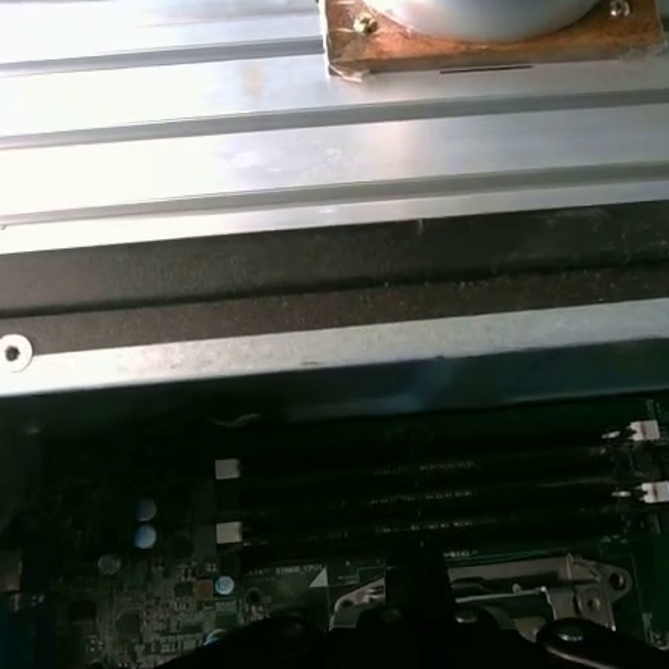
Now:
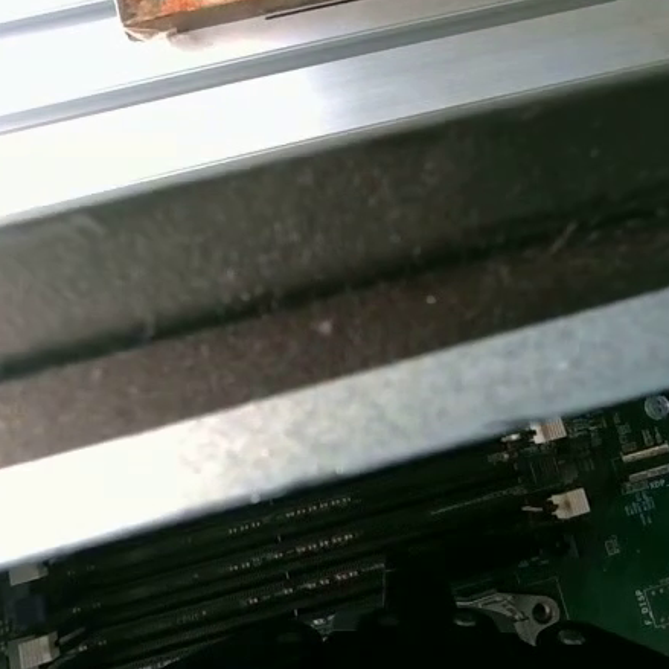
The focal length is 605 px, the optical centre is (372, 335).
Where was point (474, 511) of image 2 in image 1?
[573, 489]
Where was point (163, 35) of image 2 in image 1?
[359, 74]
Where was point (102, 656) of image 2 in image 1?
[265, 552]
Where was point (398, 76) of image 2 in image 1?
[542, 135]
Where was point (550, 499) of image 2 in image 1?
[640, 486]
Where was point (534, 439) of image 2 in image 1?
[632, 437]
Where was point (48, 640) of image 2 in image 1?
[238, 525]
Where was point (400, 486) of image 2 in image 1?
[514, 460]
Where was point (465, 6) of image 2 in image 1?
[604, 87]
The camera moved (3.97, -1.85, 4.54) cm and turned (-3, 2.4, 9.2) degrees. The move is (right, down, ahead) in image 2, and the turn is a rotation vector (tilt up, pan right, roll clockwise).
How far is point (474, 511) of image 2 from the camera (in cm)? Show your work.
Same point in image 1: (573, 489)
Lens distortion: small
Without the rotation = (573, 489) rotated by (3, -2.4, -9.2) degrees = (562, 423)
Disparity in x = 562 - 474 = 88 px
Pixels from centre = 562 - 372 = 190 px
Depth = (focal length * move right - pixels from centre * move ahead) / disparity = (605 * 3.97 - 190 * 4.54) / 88 = (2401.85 - 862.6) / 88 = 1539.25 / 88 = 17.5 cm
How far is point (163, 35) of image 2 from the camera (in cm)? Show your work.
Same point in image 1: (359, 74)
Lens distortion: small
Without the rotation = (359, 74) rotated by (3, -2.4, -9.2) degrees = (288, 42)
Disparity in x = 288 - 163 = 125 px
Pixels from centre = 288 - 372 = -84 px
Depth = (focal length * move right - pixels from centre * move ahead) / disparity = (605 * 3.97 - (-84) * 4.54) / 125 = (2401.85 - (-381.36)) / 125 = 2783.21 / 125 = 22.3 cm
